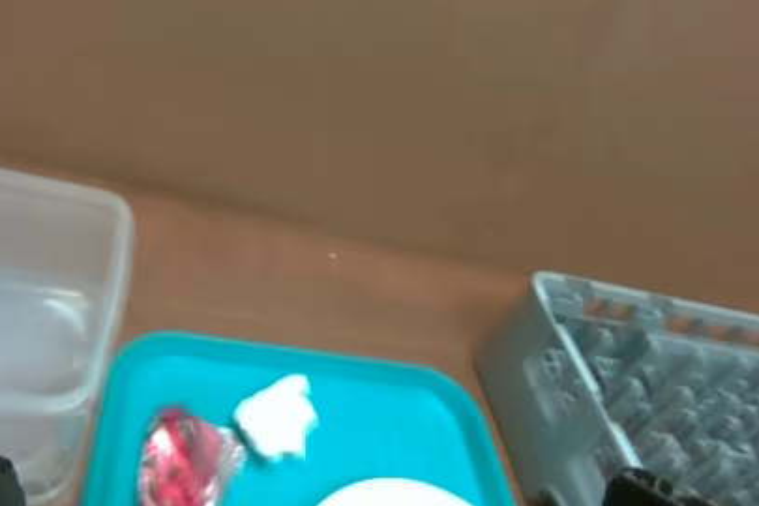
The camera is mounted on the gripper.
Suppose the image is mirrored across its vertical midline. Is the red wrapper near column 193, row 452 then left or right of centre?
right
If x were measured rightward from the left edge, which of the red wrapper near column 193, row 452 and the image centre would have the higher x, the centre or the object?
the centre
